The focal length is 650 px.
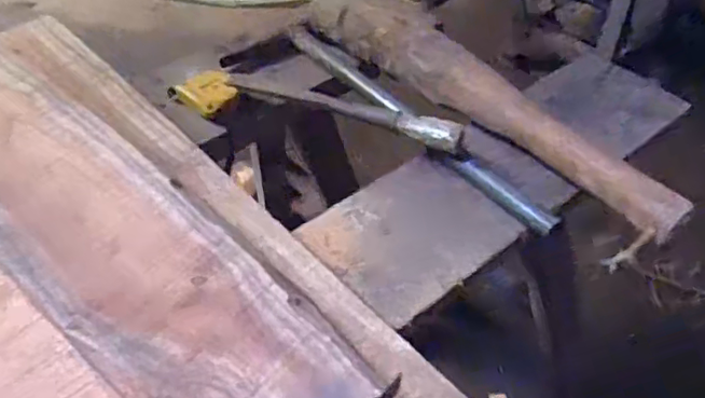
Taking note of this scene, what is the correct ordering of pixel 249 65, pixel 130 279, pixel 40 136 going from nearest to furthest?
pixel 130 279
pixel 40 136
pixel 249 65

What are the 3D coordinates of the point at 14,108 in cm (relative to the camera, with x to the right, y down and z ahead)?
(-30.4, -8.1, 59.0)

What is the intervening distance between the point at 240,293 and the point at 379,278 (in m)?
0.137

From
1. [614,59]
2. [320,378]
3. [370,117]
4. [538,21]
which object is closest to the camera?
[320,378]

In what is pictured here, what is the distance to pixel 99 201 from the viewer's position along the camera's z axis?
51.0 cm

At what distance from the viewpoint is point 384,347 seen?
46.1 centimetres

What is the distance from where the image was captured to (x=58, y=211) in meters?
0.502

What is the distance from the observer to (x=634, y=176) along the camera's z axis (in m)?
0.555

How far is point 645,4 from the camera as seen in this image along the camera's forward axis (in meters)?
1.234

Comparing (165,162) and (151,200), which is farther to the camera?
(165,162)

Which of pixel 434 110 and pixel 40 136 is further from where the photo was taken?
pixel 434 110

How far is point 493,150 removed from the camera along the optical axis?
635 millimetres

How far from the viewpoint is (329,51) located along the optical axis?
29.55 inches

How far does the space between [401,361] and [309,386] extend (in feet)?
0.257

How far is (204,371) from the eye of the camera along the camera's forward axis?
41.5cm

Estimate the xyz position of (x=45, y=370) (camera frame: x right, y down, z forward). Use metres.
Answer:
(-0.210, 0.117, 0.449)

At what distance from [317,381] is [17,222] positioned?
265mm

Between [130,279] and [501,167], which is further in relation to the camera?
[501,167]

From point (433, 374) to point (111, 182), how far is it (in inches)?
11.51

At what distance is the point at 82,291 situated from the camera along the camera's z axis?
453 mm

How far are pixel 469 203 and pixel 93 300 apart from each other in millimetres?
319

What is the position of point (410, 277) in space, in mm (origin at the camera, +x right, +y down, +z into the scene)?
(48, 65, 542)

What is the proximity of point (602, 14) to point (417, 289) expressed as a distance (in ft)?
3.340
